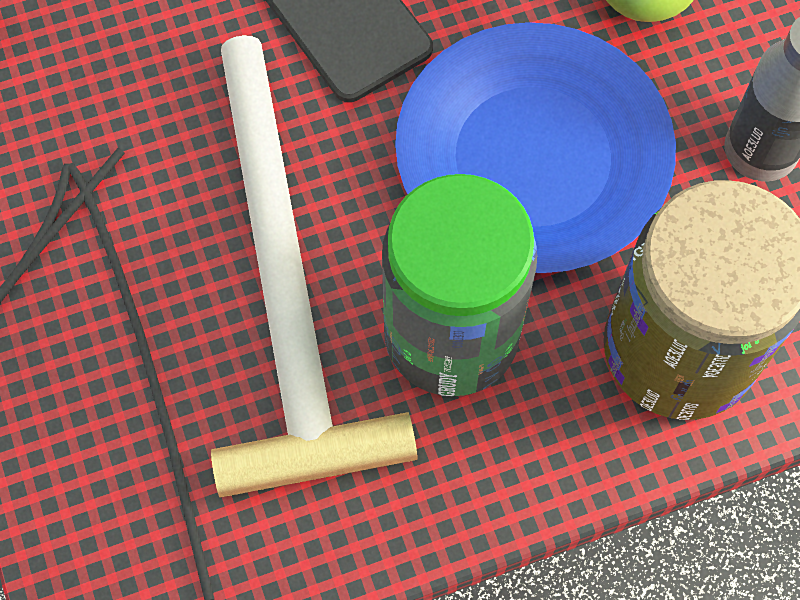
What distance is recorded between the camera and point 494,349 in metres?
0.76

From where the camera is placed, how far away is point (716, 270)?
700 mm

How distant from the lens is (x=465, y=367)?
0.77 meters

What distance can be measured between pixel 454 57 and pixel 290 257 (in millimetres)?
165

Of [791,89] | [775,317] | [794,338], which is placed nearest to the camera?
[775,317]

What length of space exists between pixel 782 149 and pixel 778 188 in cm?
4.3

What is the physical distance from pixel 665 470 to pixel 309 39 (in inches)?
13.39

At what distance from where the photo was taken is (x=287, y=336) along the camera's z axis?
31.72 inches

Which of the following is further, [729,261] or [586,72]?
[586,72]

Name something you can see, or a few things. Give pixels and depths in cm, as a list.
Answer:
- plate (545, 134): 87.6 cm

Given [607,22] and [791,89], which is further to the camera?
[607,22]

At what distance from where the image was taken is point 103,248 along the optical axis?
0.85 meters

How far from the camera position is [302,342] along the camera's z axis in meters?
0.81

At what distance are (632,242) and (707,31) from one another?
0.15 m

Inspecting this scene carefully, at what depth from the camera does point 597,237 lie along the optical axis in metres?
0.84

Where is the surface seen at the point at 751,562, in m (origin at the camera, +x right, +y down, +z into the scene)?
(0.387, 0.289, 1.587)

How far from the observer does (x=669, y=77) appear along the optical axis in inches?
35.22

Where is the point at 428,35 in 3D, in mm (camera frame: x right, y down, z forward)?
(18, -164, 897)
